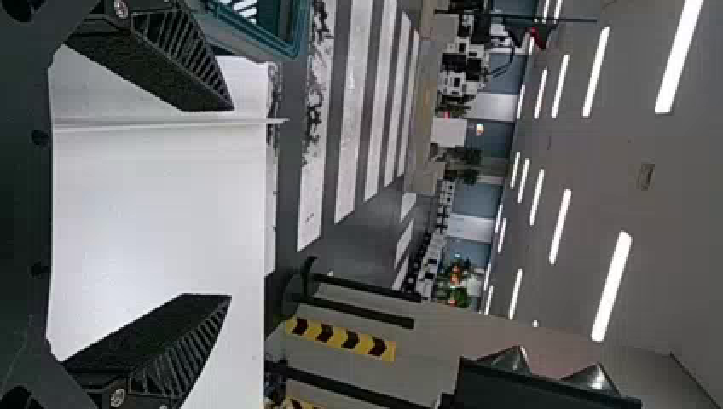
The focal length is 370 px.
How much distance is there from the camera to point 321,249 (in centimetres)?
312.3

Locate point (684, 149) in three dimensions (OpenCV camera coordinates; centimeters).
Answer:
(255.2, -42.5, 289.4)

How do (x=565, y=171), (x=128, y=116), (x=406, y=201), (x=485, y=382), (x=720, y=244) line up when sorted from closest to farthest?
1. (x=128, y=116)
2. (x=485, y=382)
3. (x=720, y=244)
4. (x=565, y=171)
5. (x=406, y=201)

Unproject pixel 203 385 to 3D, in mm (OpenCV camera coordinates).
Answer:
(-228, 265, 529)

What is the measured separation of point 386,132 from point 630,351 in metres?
3.264

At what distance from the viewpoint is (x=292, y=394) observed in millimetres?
2699

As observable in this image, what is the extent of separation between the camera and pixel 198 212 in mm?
465

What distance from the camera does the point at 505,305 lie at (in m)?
9.335

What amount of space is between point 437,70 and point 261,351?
755.3 centimetres

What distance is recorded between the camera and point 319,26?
239.0cm

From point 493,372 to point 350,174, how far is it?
2.307 m

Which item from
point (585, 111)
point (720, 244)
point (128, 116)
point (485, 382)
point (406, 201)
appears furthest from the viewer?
point (406, 201)

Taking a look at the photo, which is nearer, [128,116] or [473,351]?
[128,116]

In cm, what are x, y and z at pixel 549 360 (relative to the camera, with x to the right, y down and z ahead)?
(126.5, 106.3, 246.7)

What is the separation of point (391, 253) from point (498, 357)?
484.9 centimetres

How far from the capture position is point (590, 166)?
5.031m

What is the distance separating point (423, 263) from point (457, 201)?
431.5cm

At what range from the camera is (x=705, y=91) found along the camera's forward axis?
2.776m

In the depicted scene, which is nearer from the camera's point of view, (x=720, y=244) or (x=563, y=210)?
(x=720, y=244)

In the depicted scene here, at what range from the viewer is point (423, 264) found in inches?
400.11

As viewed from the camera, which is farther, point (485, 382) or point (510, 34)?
point (510, 34)

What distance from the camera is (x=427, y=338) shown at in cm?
260.4

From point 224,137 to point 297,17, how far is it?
0.231 m
